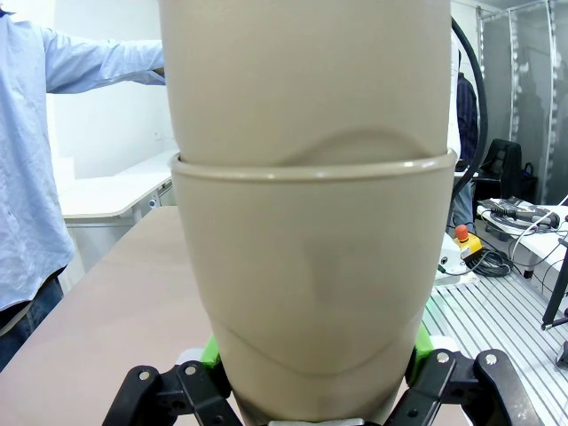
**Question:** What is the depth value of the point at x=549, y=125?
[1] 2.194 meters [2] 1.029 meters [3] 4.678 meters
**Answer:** [1] 2.194 meters

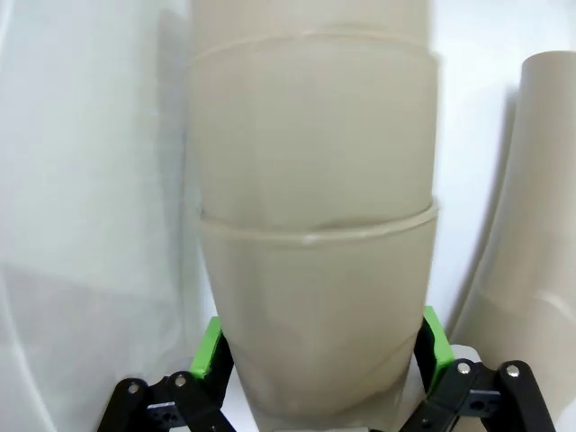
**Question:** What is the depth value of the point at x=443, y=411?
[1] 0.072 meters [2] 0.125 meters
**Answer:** [1] 0.072 meters

